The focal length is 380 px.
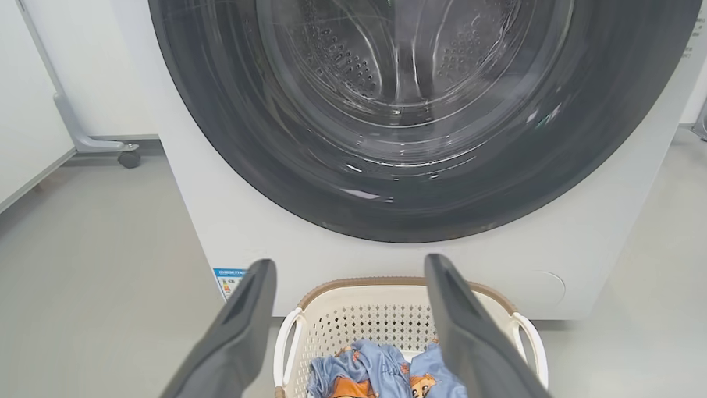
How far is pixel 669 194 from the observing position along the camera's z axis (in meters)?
0.936

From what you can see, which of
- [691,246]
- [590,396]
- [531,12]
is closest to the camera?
[531,12]

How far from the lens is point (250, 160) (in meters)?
0.447

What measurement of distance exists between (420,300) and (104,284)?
62.9cm

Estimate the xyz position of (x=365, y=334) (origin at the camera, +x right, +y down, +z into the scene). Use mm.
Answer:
(19, 206, 579)

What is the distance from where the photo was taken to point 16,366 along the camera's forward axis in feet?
1.954

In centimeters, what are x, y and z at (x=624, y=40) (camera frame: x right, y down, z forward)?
(24.7, -14.5, 35.9)

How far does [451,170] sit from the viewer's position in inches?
17.68

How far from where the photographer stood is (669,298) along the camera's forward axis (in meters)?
0.671

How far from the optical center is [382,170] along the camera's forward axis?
1.508 ft

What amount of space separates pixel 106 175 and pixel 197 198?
794 mm

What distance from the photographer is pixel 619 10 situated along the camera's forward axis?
35.1 centimetres

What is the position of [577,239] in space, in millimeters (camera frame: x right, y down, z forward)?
(296, 53, 515)

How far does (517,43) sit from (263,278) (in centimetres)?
41.0

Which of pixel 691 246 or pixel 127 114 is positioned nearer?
pixel 691 246

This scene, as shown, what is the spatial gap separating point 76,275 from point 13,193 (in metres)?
0.342

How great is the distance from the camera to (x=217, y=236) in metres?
0.553

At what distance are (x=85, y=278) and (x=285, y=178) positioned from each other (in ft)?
1.945

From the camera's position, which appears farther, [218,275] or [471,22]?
[218,275]

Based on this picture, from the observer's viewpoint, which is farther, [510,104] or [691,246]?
[691,246]

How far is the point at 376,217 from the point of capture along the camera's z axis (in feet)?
1.552

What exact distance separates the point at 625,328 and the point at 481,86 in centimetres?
48.7

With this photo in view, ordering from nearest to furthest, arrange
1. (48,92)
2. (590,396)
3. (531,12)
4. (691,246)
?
(531,12)
(590,396)
(691,246)
(48,92)
